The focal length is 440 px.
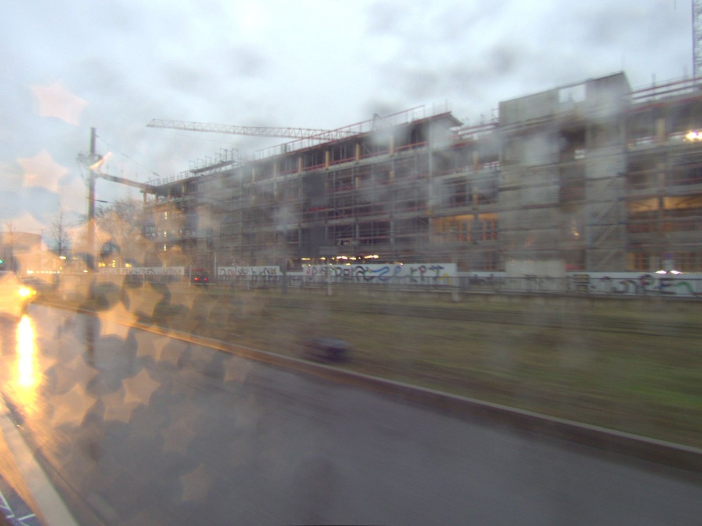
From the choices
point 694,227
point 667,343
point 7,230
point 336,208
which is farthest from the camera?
point 336,208

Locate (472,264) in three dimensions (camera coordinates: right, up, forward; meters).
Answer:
(15.56, -0.20, 56.57)

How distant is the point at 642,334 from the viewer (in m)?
13.6

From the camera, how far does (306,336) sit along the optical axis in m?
10.5

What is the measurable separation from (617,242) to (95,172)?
135 ft

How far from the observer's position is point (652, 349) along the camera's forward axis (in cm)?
994

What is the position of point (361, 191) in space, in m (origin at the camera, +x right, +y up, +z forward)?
(1.42, 9.14, 57.70)

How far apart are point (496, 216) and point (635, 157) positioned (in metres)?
12.4

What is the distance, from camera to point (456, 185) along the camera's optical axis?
49.3m

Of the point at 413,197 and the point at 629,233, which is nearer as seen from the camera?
the point at 629,233

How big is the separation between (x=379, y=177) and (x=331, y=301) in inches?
1012

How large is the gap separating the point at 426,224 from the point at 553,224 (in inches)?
576

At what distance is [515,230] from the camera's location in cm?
4489

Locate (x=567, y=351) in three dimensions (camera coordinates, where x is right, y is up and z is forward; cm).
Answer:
(431, -171, 883)

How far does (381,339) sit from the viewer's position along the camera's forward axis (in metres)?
10.7

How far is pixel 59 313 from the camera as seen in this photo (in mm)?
18240

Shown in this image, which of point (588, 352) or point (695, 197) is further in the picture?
point (695, 197)

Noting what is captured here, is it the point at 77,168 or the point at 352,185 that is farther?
the point at 352,185

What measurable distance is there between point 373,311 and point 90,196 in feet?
57.0

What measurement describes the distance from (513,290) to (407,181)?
24741 mm

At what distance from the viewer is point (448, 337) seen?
1132 centimetres

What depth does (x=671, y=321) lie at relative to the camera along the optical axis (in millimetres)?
18617

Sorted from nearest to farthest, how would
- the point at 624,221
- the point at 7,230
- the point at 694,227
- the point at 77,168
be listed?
1. the point at 77,168
2. the point at 7,230
3. the point at 694,227
4. the point at 624,221
